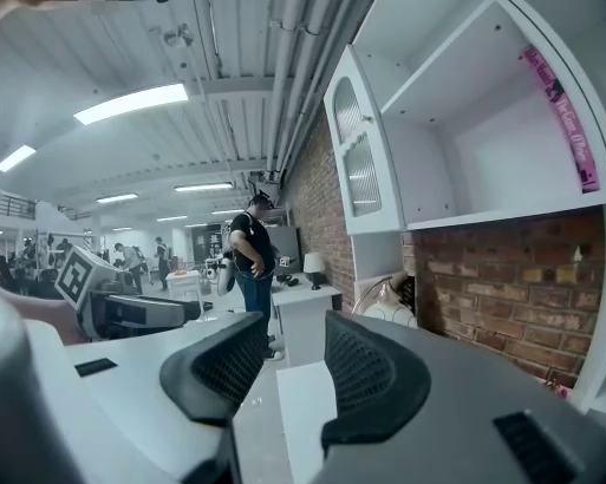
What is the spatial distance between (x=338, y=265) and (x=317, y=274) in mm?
333

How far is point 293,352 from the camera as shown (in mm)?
1556

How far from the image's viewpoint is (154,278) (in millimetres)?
3234

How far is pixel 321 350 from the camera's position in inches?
63.22

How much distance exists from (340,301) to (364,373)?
1.657 meters

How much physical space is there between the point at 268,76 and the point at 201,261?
3663 mm

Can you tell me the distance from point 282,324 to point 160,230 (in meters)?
3.643

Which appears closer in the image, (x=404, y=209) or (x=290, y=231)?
(x=404, y=209)

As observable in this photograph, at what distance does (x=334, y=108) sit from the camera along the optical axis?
2.024 ft

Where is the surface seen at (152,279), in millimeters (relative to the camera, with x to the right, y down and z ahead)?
(-3299, 902, 3224)

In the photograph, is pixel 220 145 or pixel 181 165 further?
pixel 181 165

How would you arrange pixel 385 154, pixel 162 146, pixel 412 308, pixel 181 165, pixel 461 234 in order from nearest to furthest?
pixel 385 154
pixel 461 234
pixel 412 308
pixel 162 146
pixel 181 165

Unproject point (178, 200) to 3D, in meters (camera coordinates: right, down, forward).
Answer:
(-2.779, -0.893, 3.413)

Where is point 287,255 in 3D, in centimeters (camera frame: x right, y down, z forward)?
(-24.6, 22.1, 284.8)

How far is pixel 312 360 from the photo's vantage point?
62.68 inches

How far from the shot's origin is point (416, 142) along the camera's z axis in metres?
0.427

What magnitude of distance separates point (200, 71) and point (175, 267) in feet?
12.222

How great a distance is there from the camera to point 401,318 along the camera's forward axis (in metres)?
0.344

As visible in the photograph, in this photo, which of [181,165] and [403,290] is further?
[181,165]

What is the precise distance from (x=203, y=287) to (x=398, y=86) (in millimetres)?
4673

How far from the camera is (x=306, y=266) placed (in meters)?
1.797

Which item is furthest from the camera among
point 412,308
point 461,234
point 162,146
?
point 162,146

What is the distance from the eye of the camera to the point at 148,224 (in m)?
3.240
